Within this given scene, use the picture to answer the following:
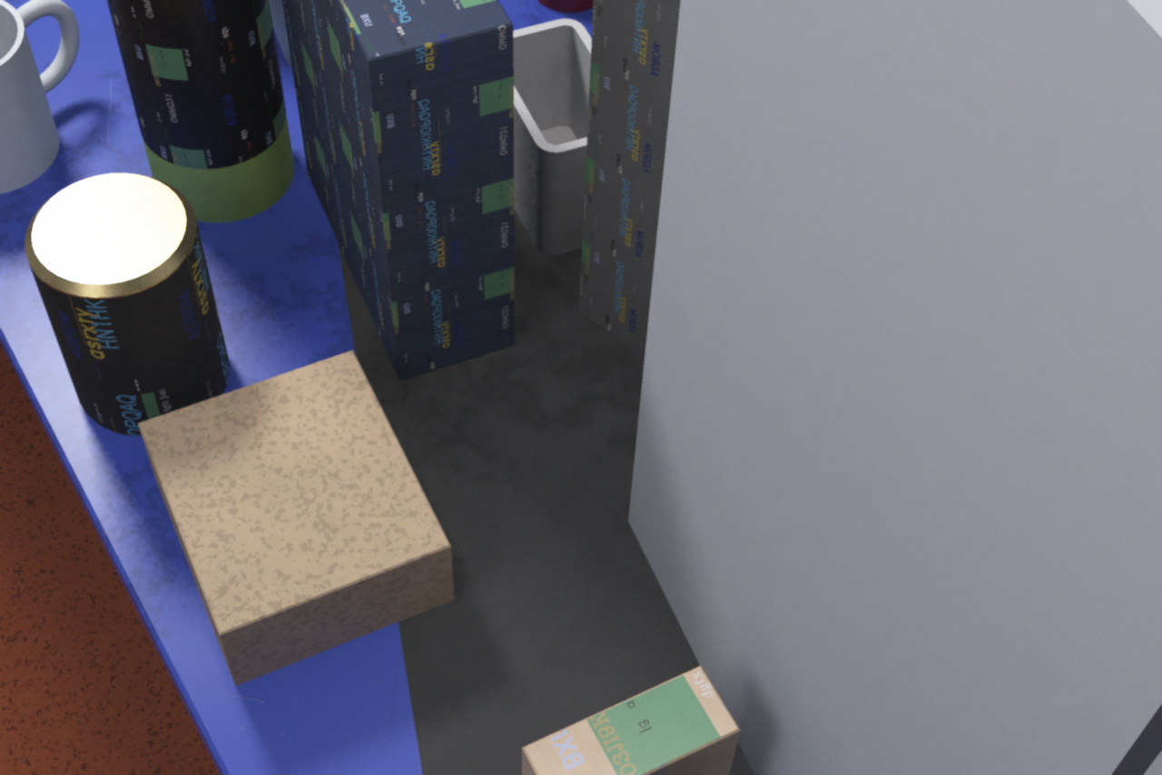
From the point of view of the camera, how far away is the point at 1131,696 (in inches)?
14.52

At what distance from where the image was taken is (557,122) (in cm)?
89.7

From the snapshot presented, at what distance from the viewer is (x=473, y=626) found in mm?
710

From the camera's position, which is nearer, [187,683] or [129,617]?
[187,683]

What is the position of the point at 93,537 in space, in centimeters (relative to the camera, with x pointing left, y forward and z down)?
(47.8, 156.9, 14.7)

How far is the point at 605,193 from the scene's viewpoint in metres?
0.74

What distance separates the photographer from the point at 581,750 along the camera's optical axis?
1.912ft

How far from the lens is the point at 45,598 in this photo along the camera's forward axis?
1526mm

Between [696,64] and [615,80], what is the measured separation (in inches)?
7.17

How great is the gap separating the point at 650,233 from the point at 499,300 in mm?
84

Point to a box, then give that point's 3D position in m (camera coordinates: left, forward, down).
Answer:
[415,165], at (0.071, 0.681, -0.094)

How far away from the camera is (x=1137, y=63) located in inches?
11.86

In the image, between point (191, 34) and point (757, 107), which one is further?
point (191, 34)

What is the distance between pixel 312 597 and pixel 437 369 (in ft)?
0.55

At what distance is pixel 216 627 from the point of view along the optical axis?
0.65 meters

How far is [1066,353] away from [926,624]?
0.14 meters

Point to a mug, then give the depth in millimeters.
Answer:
(27, 91), 832 millimeters

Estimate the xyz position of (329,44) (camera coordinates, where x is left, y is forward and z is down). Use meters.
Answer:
(0.109, 0.694, -0.149)
